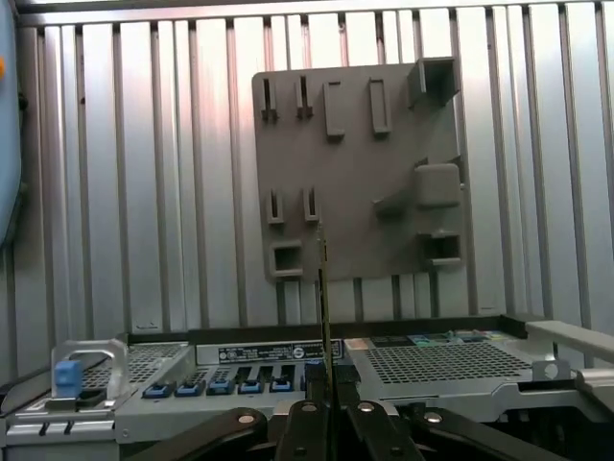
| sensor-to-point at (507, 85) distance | 15.8 inches. |
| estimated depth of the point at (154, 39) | 15.9 inches. |
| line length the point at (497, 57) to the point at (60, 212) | 19.2 inches. |
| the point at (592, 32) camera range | 16.0 inches. |
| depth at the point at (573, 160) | 15.7 inches. |
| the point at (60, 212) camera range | 15.3 inches. |
